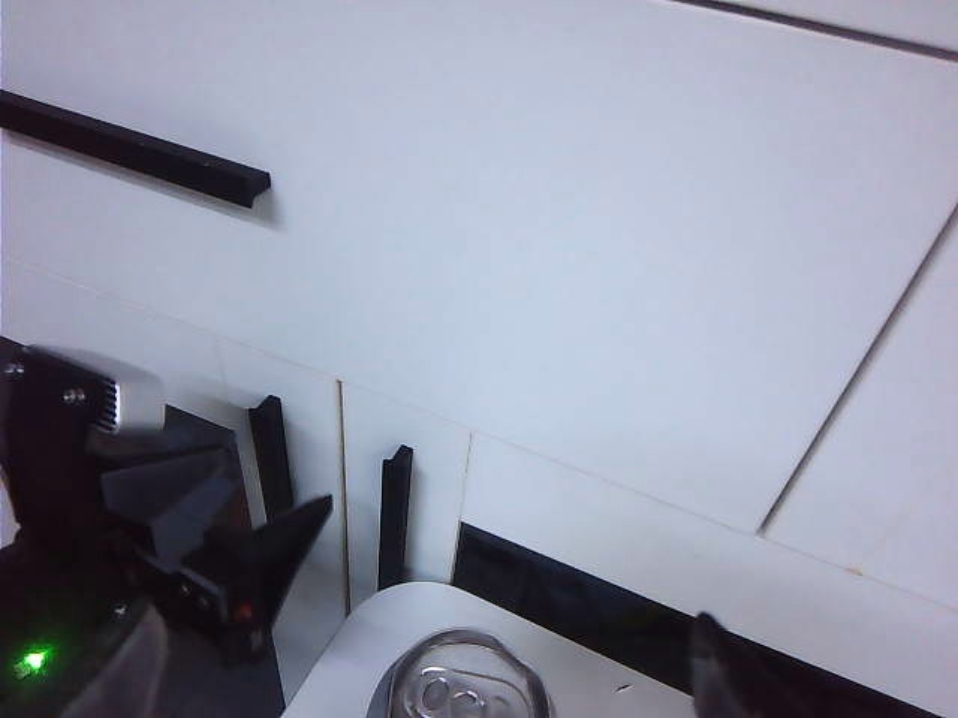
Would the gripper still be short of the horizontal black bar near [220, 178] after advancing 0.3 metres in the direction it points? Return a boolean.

false

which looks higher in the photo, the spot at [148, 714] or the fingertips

In the photo, the fingertips appear higher than the spot at [148, 714].

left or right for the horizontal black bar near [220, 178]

Easy: left.

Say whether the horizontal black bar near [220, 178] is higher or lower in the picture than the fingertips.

In the picture, the horizontal black bar near [220, 178] appears higher than the fingertips.

